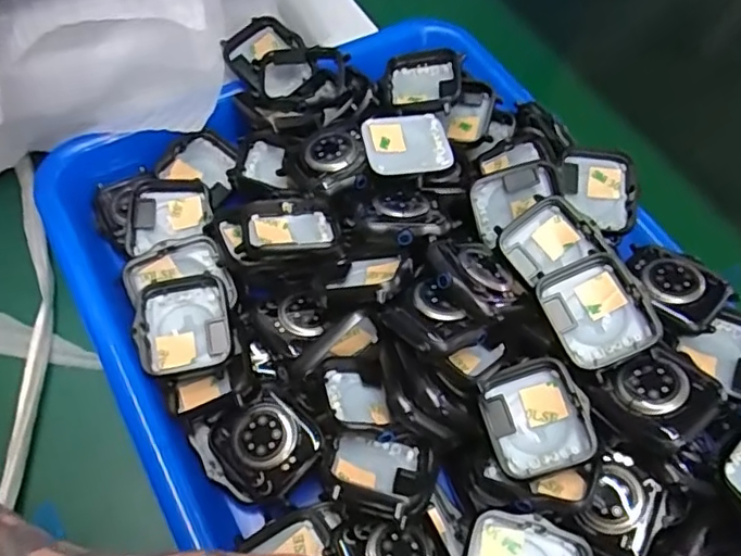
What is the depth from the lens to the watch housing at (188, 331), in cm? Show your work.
Edges: (181, 279), (181, 373)
Real size across the line of sight ≈ 4.0 cm
Size in pixels = 373 − 279 = 94 px
Focal length ≈ 630 px
Distance = focal length × real size / size in pixels = 630 × 4.0 / 94 = 26.8 cm
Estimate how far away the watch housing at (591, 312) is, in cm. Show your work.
Edges: (577, 261), (627, 359)
Real size across the line of sight ≈ 4.4 cm
Size in pixels = √((627 − 577)² + (359 − 261)²) = 110 px
Distance = focal length × real size / size in pixels = 630 × 4.4 / 110 = 25.2 cm
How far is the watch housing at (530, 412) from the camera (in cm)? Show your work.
Edges: (520, 364), (556, 471)
Real size across the line of sight ≈ 4.3 cm
Size in pixels = √((556 − 520)² + (471 − 364)²) = 113 px
Distance = focal length × real size / size in pixels = 630 × 4.3 / 113 = 24.0 cm
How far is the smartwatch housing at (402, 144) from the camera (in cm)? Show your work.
Edges: (365, 149), (449, 141)
Real size across the line of sight ≈ 3.9 cm
Size in pixels = √((449 − 365)² + (149 − 141)²) = 84 px
Distance = focal length × real size / size in pixels = 630 × 3.9 / 84 = 29.2 cm
